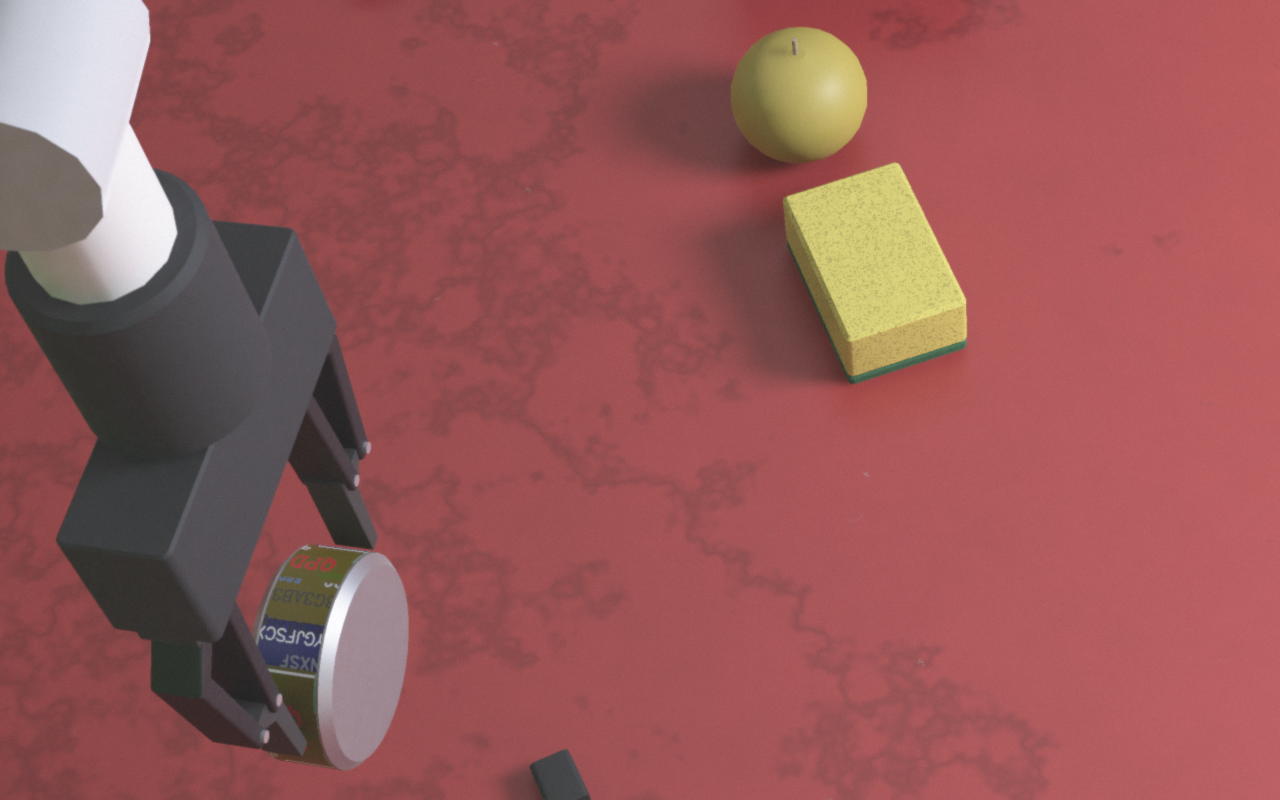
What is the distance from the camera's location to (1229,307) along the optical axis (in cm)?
128.4

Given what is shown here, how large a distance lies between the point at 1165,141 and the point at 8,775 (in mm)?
629

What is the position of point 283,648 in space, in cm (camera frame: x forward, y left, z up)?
(102.0, 13.4, -9.3)

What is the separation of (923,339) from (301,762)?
38.1cm

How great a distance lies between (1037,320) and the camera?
4.236 ft

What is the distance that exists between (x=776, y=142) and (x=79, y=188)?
1.988 ft

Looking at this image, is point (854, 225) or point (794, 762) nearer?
point (794, 762)

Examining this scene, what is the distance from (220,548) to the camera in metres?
0.902

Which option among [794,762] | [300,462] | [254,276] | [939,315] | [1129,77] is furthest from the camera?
[1129,77]

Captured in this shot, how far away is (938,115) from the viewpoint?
1.367 meters

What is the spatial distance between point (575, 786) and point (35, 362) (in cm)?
36.9

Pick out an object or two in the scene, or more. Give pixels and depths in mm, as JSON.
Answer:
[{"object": "can", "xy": [335, 649], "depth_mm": 1019}]

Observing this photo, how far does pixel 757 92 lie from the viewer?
1.319 m

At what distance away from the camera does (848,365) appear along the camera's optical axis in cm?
126.9

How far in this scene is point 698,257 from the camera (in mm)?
1333

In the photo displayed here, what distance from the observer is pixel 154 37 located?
1453 millimetres

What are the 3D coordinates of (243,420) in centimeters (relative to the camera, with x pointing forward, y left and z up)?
(88.7, 12.9, -0.7)

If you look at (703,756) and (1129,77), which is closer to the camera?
(703,756)
